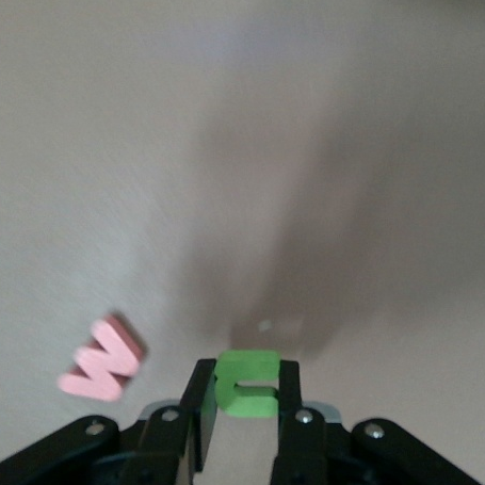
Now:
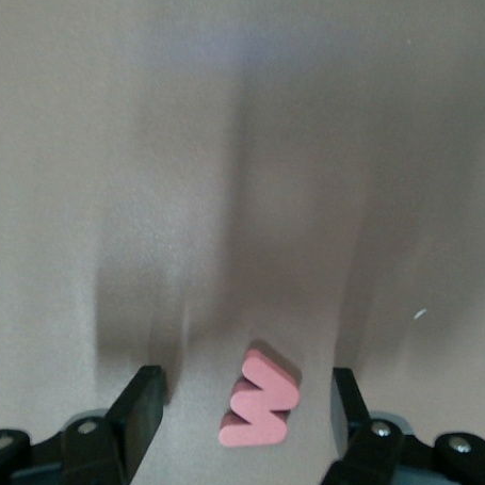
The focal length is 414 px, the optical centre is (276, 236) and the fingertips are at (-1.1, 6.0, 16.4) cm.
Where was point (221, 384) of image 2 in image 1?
[75, 338]
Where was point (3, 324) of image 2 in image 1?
out of view
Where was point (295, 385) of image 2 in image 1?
[138, 356]
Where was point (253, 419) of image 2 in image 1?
[92, 375]
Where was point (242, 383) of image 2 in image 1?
[90, 341]
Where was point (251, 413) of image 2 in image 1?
[92, 369]
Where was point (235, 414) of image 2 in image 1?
[78, 366]
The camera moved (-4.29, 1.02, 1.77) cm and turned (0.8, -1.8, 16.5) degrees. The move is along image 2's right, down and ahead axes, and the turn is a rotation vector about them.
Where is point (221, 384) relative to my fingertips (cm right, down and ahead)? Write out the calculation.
In image 1: (75, 338)
Lens distortion: small
With the camera's turn undone = (75, 338) rotated by (-0.8, 1.8, -16.5) degrees = (127, 393)
Shift in x = 127 - 221 = -94 px
Pixels from centre = 127 - 276 = -149 px
Depth = (focal length × move right - pixels from centre × move ahead) / shift = (414 × (-4.29) - (-149) × 1.77) / (-94) = (-1776.06 - (-263.73)) / (-94) = -1512.33 / (-94) = 16.1 cm
Right of the camera = (x - centre x) × depth / focal length = (221 - 276) × 16.1 / 414 = -2.1 cm
Down from the camera = (y - centre y) × depth / focal length = (384 - 236) × 16.1 / 414 = 5.8 cm
From the fingertips = (right, down, depth) - fingertips = (-2.1, 5.8, 16.1) - (-1.1, 6.0, 16.4) = (-1.0, -0.2, -0.3) cm
Between the fingers? yes
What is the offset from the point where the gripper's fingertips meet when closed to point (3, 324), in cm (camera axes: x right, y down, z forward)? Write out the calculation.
In image 1: out of view, so can't triangulate
Estimated depth ≈ 15.2 cm
Right of the camera = (x - centre x) × depth / focal length = (3 - 276) × 15.2 / 414 = -10.0 cm
Down from the camera = (y - centre y) × depth / focal length = (324 - 236) × 15.2 / 414 = 3.2 cm
From the fingertips = (right, down, depth) - fingertips = (-10.0, 3.2, 15.2) - (-1.1, 6.0, 16.4) = (-8.9, -2.8, -1.2) cm
Between the fingers? no
